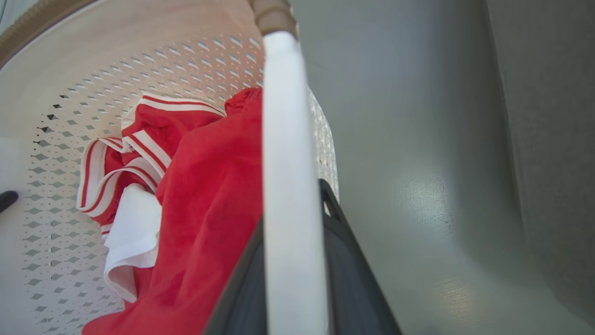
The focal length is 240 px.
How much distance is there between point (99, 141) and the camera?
0.671ft

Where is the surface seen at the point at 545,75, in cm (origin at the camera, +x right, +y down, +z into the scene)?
(18.7, -6.9, 17.1)

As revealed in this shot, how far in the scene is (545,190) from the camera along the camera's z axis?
173mm

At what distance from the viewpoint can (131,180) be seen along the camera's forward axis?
20.5 cm

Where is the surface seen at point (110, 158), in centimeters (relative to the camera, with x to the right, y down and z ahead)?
(-17.3, -0.9, 21.1)

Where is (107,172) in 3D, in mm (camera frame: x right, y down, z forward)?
(-173, 5, 207)

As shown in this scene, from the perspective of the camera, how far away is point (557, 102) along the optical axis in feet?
0.525

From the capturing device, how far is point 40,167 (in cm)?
18.4

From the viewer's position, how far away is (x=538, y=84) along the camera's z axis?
0.586 ft

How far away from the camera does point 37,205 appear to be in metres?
0.183

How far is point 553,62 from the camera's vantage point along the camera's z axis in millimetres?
162

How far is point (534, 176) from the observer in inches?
7.27
